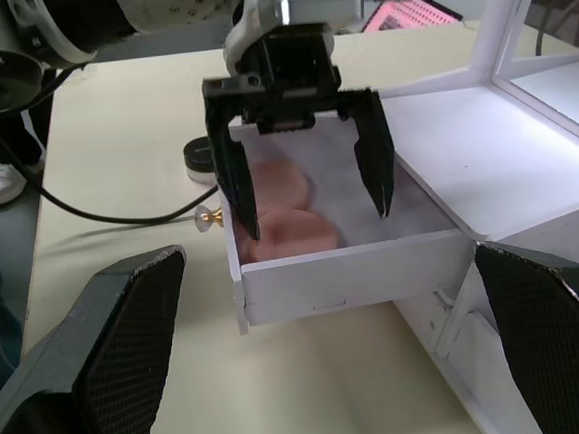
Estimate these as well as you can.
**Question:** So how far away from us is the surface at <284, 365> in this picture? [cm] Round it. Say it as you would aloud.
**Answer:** twenty-nine centimetres

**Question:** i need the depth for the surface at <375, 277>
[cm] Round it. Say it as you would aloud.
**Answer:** twenty-three centimetres

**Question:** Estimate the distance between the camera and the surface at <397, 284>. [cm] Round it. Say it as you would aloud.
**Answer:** twenty-four centimetres

